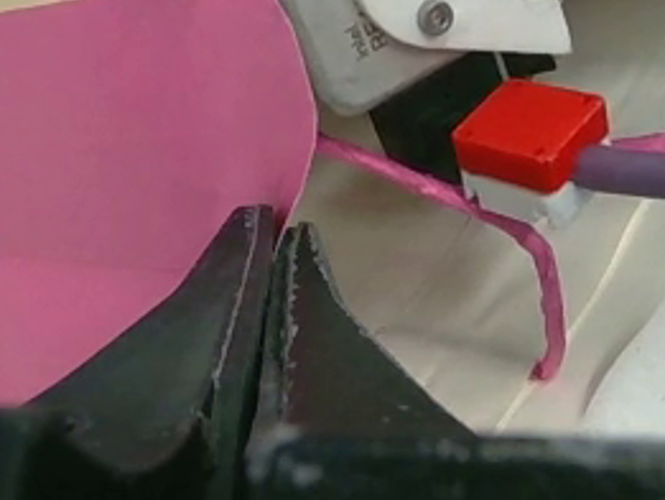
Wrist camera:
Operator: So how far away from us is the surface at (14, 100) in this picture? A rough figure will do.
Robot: I'd estimate 16 cm.
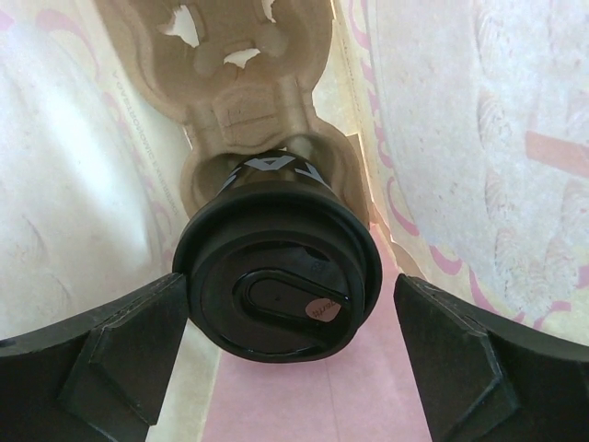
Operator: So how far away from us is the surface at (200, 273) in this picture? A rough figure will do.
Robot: I'd estimate 12 cm.
